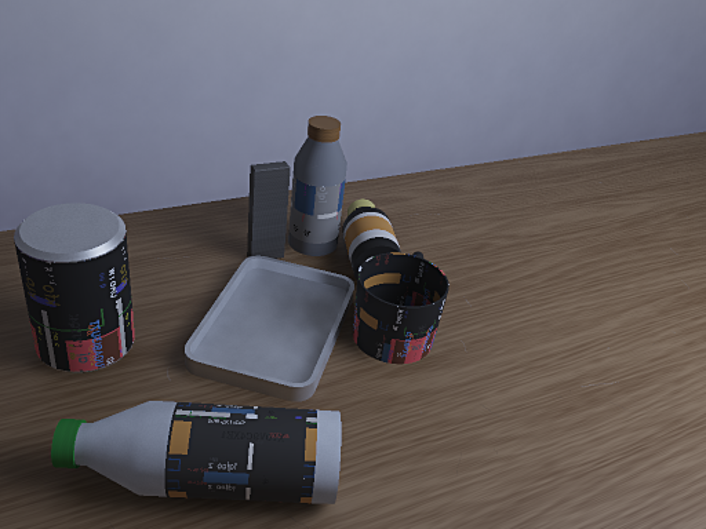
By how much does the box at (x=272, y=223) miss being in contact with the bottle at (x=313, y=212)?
about 0.5 in

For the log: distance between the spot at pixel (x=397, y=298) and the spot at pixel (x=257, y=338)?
about 5.2 in

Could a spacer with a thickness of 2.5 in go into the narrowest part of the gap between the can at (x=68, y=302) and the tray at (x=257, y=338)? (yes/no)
no

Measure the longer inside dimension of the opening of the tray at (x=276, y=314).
about 5.7 in

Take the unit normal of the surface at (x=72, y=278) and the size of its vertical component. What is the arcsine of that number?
about 0 degrees

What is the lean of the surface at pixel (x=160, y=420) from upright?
about 84 degrees

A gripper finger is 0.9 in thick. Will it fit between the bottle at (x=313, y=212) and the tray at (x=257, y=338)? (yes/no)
yes

